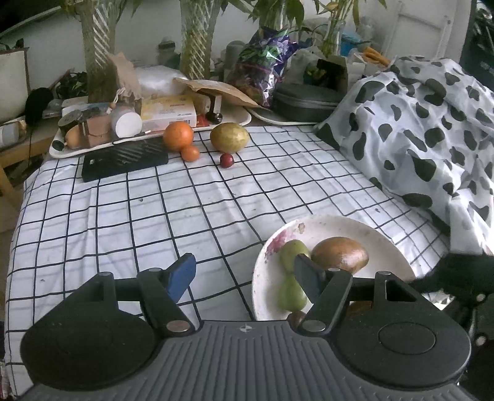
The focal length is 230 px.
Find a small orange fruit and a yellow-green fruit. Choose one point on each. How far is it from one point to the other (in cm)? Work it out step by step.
Small orange fruit: at (189, 153), depth ≈ 34.4 cm
Yellow-green fruit: at (229, 137), depth ≈ 34.9 cm
Gap in the image plane ≈ 6.6 cm
Depth gap = 34.9 − 34.4 = 0.5 cm
Straight-line distance = √(gap in the image plane² + depth gap²) = √(6.6² + 0.5²) = 6.6 cm
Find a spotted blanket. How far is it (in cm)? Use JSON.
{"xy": [432, 124], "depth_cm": 41.5}
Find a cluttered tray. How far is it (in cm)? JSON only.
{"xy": [58, 147], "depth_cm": 32.2}
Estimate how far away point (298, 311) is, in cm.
18.5
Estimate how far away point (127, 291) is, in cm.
8.4
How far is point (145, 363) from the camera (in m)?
0.043
